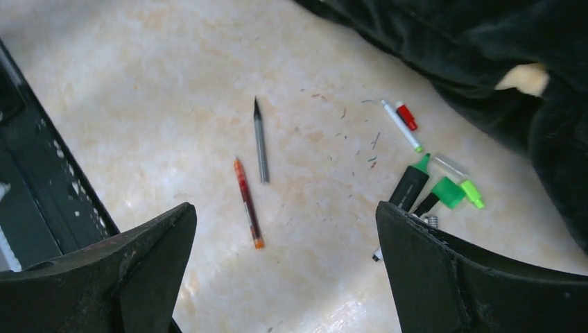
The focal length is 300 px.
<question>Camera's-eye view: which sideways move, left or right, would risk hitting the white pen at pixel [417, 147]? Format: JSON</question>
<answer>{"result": "right"}</answer>
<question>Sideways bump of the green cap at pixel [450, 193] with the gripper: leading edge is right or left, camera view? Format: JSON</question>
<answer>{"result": "right"}</answer>
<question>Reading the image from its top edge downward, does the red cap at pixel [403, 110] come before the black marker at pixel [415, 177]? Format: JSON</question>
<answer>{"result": "yes"}</answer>
